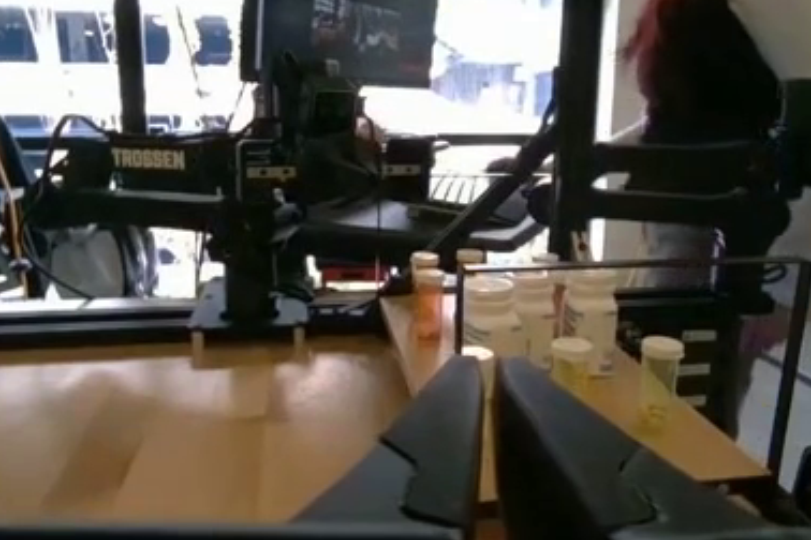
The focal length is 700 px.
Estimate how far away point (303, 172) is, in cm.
66.3
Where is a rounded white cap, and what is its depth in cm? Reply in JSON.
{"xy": [664, 348], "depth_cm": 47.0}
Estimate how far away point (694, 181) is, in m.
0.847
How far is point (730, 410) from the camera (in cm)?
87.8
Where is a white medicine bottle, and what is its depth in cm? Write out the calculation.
Position in the image: (593, 305)
Edges: (563, 323), (616, 323)
Size in the image = 616 - 563 = 53 px
Physical size ≈ 4.2 cm
Depth = focal length · physical size / size in the image = 700 · 4.2 / 53 = 55.5 cm
